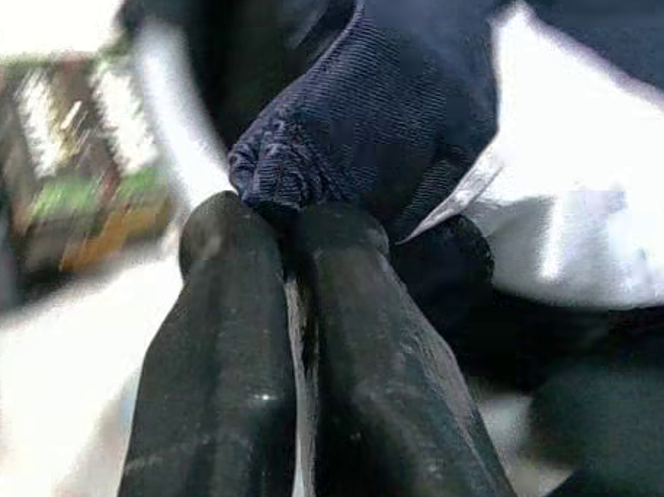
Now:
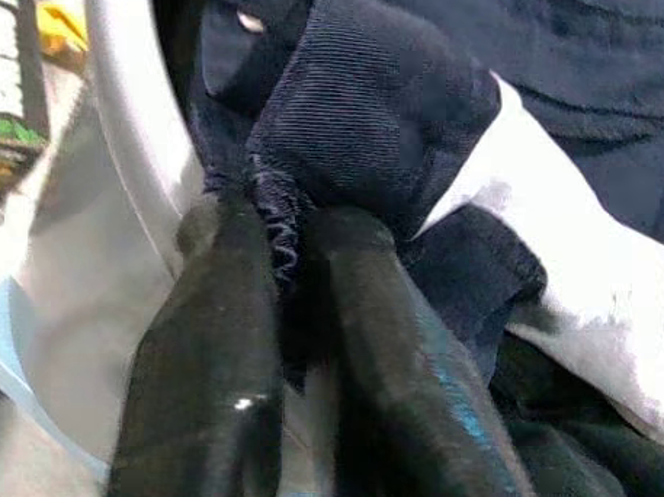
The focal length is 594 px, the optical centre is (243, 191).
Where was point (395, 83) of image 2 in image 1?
moved
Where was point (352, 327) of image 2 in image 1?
on the gripper
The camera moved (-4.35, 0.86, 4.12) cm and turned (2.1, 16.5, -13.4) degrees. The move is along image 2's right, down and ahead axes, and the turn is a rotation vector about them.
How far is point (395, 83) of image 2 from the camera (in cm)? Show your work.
Match in image 1: it moved, so can't triangulate
Depth by eye ~ 10.4 cm
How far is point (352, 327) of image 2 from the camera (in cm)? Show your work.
Match in image 1: it moves with the camera, so can't triangulate
Depth by eye ~ 6.3 cm
